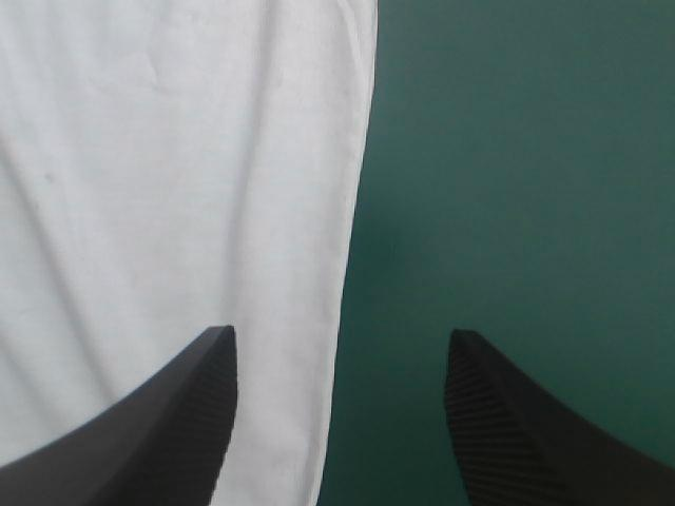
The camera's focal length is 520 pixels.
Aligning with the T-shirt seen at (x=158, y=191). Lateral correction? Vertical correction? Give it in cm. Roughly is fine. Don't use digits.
left nine centimetres, then up zero centimetres

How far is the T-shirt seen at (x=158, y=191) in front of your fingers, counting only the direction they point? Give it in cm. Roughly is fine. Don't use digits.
fourteen centimetres

